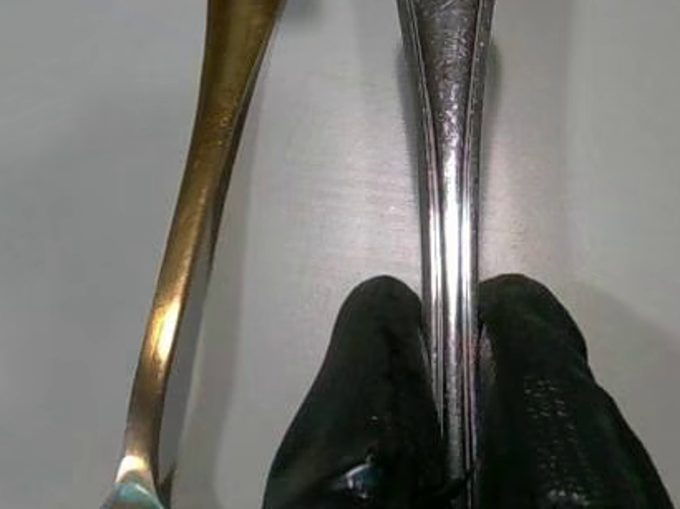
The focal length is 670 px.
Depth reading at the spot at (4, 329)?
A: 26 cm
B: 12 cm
B
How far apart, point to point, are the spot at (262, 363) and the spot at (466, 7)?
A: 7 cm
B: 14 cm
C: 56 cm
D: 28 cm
A
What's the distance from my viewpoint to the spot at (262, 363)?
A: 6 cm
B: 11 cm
B
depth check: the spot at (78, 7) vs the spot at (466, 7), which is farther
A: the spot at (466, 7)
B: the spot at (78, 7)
B
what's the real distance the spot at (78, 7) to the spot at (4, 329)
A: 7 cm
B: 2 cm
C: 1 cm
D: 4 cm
A
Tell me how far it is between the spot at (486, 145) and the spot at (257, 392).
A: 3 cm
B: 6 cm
B
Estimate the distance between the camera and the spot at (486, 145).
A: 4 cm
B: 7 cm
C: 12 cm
C
